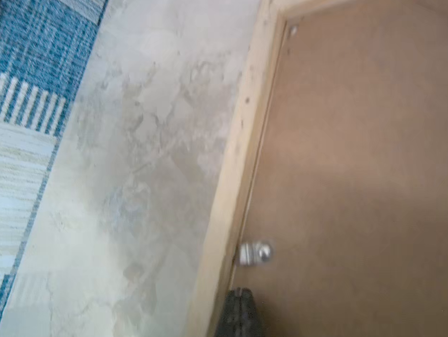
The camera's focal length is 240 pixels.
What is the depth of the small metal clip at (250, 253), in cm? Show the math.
True size: about 1.7 cm
Edge pixels: (237, 255), (272, 252)
Size in pixels = sqrt((272 - 237)^2 + (255 - 252)^2) = 35 px
Distance = focal length * true size / size in pixels = 240 * 1.7 / 35 = 11.7 cm
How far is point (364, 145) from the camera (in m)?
0.09
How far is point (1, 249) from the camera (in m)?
0.43
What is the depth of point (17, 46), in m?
0.38
